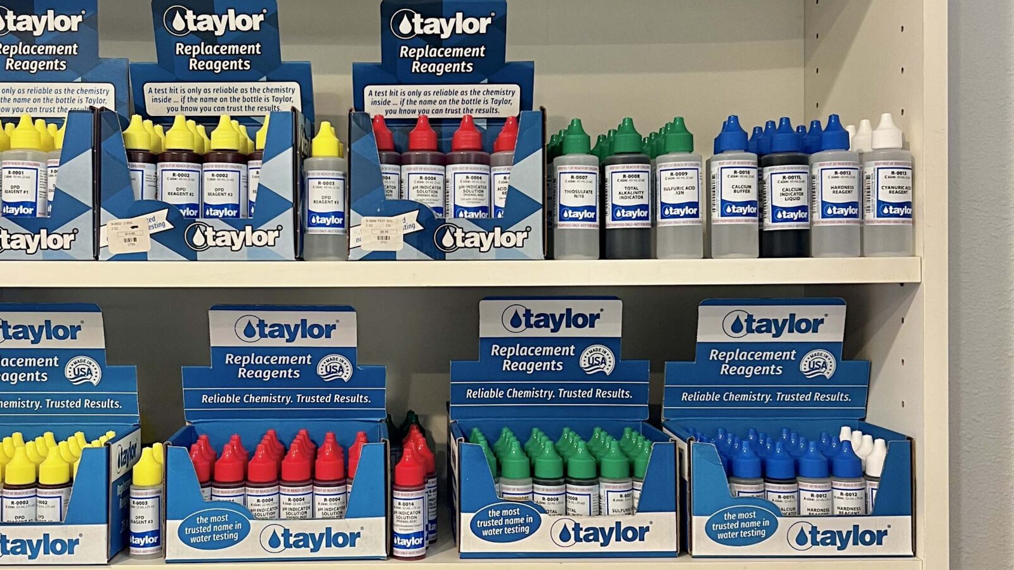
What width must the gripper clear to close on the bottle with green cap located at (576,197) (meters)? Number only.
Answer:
0.04
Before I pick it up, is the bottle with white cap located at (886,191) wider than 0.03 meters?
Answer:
Yes.
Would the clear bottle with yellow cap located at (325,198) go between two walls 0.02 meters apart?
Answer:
No.
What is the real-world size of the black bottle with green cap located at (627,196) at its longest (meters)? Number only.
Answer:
0.12
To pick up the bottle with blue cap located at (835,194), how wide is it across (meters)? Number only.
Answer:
0.04
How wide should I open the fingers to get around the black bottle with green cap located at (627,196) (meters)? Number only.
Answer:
0.04
